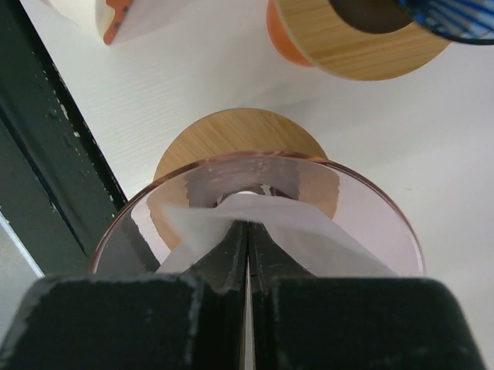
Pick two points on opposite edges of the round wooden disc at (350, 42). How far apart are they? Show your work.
Real size ≈ 8.9 cm
Edge pixels: (284, 25), (427, 62)
Apparent size = √((427 - 284)² + (62 - 25)²) = 148 px
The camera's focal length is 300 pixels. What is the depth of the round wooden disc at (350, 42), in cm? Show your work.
Distance = focal length · real size / apparent size = 300 · 8.9 / 148 = 18.0 cm
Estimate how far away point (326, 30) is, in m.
0.170
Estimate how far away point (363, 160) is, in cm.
34.5
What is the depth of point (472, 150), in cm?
35.0
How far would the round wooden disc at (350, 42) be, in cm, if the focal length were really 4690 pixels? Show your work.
Distance = focal length · real size / apparent size = 4690 · 8.9 / 148 = 282.0 cm
